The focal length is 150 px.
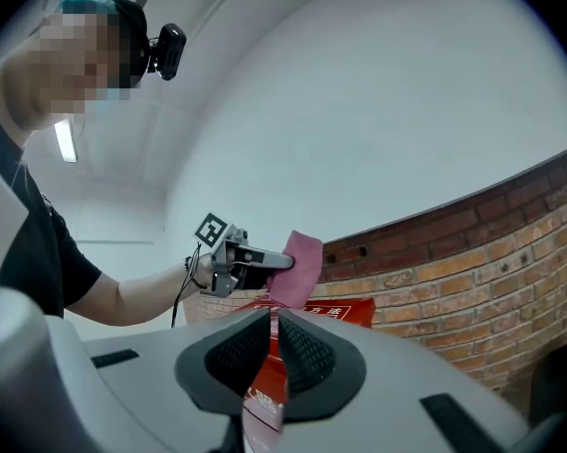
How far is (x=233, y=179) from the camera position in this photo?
30.09 inches

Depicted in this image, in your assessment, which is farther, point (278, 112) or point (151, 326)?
point (151, 326)

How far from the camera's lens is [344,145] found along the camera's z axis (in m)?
0.40

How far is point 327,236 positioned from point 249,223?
0.36m

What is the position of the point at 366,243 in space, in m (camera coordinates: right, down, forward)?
(0.282, 0.057, 0.475)

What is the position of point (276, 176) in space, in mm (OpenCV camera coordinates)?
(-28, -193, 563)

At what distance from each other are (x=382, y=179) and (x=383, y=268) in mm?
283

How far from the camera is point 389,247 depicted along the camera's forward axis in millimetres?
427

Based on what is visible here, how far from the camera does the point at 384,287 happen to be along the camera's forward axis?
42.2 cm

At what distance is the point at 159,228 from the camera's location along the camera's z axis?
214.6cm

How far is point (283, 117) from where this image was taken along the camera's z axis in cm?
55.8

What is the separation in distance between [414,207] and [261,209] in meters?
0.50

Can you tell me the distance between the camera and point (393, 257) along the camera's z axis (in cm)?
41.6

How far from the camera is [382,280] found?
43.0cm

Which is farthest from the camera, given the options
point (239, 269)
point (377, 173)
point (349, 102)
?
point (349, 102)

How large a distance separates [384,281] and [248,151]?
0.79 meters

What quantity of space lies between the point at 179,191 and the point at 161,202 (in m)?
1.24

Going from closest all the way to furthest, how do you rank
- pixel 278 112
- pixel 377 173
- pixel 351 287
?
pixel 377 173 → pixel 351 287 → pixel 278 112

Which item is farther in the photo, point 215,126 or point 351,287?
point 215,126

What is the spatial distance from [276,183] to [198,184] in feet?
2.95

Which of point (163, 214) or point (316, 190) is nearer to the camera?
point (316, 190)

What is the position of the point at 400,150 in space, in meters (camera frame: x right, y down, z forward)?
(0.290, -0.190, 0.304)

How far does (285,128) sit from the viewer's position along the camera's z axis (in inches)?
21.53
